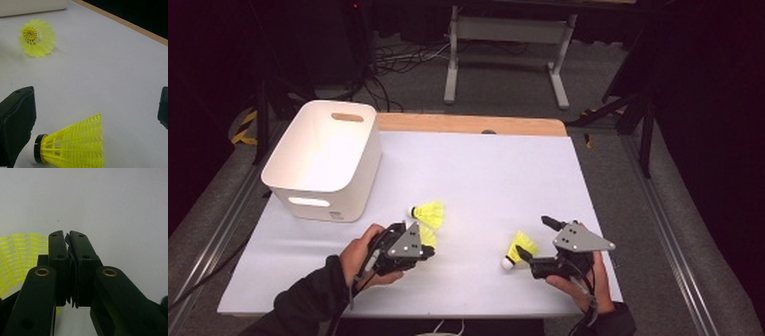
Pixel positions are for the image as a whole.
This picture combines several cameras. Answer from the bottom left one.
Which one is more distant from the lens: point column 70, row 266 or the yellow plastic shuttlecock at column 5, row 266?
The yellow plastic shuttlecock at column 5, row 266.

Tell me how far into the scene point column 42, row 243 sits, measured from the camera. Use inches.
6.6 in.

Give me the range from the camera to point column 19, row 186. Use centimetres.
19.7 cm.

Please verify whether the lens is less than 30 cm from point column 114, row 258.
Yes.

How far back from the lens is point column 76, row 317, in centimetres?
14.4 cm.

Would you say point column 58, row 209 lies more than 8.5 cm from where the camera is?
Yes.

